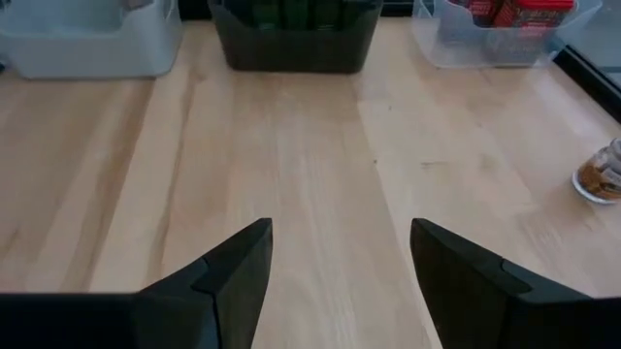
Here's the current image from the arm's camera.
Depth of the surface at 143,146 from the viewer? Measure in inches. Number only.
12.2

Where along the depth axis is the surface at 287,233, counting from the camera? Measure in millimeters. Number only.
257

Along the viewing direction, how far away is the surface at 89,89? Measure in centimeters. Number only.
36.1

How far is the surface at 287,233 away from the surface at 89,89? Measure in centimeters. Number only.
30.0

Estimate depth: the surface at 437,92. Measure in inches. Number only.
15.1

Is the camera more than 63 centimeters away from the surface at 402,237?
No

